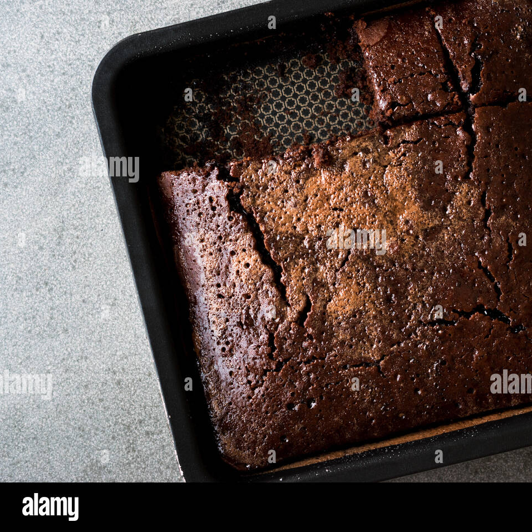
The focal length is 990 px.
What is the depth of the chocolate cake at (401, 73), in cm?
47.9
